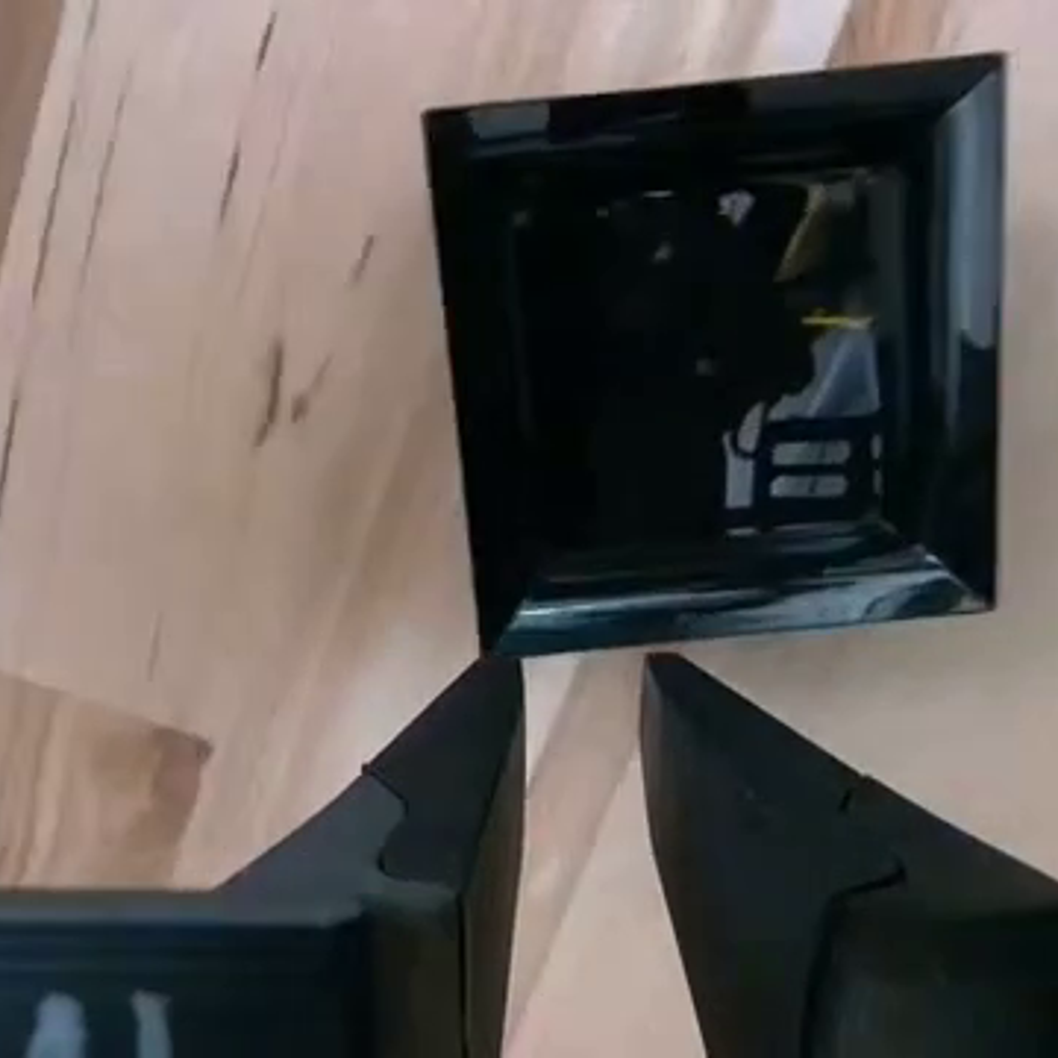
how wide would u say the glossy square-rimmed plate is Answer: The breadth of the glossy square-rimmed plate is about 2.4 in.
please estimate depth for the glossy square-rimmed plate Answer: In this image, the depth of the glossy square-rimmed plate is roughly 4.5 in.
